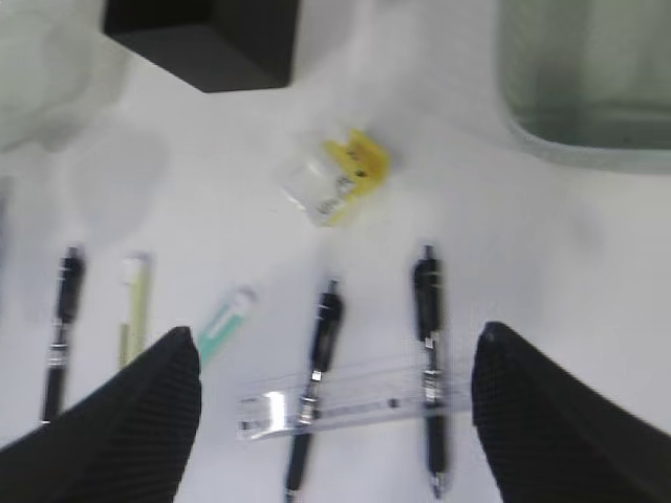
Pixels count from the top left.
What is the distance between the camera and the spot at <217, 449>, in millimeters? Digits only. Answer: 352
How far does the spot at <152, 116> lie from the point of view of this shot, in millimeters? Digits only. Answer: 401
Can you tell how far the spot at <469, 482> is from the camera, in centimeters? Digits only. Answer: 29.8
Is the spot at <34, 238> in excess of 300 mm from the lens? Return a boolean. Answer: true
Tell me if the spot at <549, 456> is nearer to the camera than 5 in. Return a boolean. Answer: true
